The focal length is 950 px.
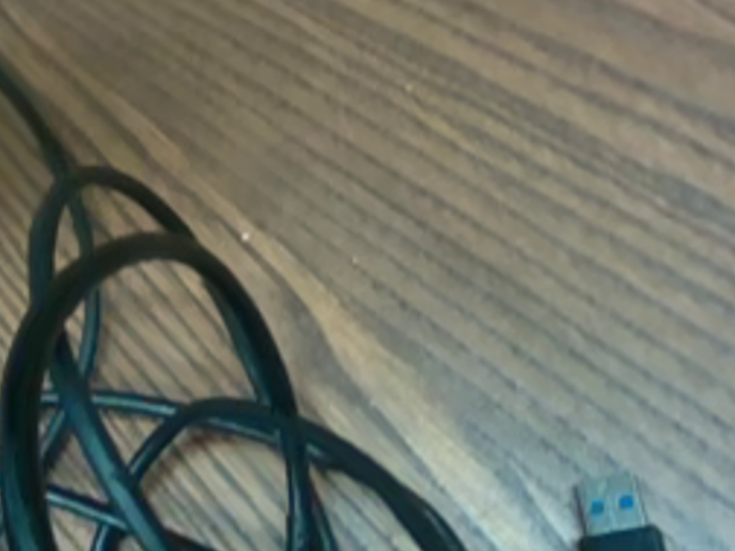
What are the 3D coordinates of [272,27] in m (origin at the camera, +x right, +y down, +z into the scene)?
(-0.027, -0.069, 0.270)

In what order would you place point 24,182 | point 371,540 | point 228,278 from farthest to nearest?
point 24,182 → point 228,278 → point 371,540

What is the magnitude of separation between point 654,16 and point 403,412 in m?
0.12

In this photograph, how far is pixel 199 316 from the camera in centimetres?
23.6

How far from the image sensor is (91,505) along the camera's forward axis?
215 millimetres

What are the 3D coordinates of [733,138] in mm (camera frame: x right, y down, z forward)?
(86, -32, 246)

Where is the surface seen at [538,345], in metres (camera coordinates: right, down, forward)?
(0.039, 0.017, 0.228)

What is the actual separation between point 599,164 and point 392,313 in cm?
6.3

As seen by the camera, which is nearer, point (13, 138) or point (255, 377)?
point (255, 377)

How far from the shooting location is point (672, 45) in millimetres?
258

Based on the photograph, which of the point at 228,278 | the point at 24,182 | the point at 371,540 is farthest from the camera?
the point at 24,182

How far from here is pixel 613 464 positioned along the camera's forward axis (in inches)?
8.48

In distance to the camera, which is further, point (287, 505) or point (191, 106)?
point (191, 106)

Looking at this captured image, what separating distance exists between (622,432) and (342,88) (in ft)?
0.37

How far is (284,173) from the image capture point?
251mm

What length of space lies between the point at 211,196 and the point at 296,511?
0.09m

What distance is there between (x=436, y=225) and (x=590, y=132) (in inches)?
1.77

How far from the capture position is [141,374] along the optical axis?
0.23 m

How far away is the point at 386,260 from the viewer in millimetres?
239

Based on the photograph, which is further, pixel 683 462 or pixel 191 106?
pixel 191 106

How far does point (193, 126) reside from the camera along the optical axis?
0.26 metres

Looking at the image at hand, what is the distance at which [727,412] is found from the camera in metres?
0.22

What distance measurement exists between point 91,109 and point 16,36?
0.126 feet
